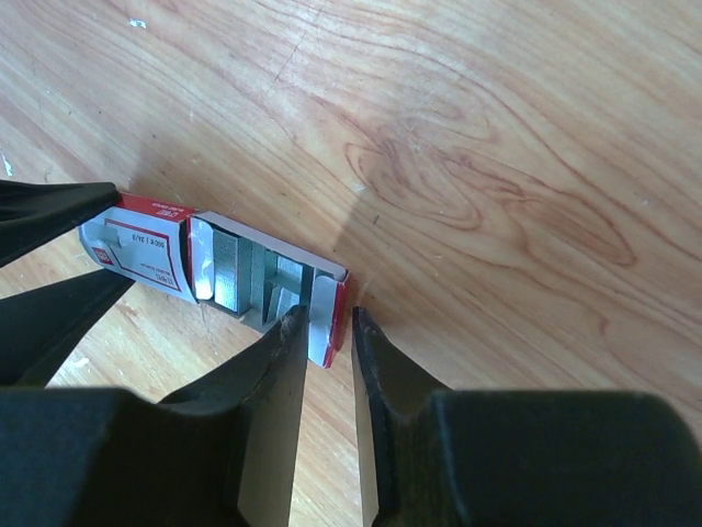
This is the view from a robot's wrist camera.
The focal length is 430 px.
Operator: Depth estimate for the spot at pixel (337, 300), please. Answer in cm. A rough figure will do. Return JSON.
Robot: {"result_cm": 14}
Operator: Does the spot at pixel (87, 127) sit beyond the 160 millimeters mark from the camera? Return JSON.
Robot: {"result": true}
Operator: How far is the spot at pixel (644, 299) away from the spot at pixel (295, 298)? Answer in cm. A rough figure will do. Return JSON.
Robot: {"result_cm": 11}
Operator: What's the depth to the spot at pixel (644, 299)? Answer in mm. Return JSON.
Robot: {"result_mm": 103}
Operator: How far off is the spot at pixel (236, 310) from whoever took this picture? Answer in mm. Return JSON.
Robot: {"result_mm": 173}
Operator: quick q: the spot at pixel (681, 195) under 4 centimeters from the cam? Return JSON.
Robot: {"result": false}
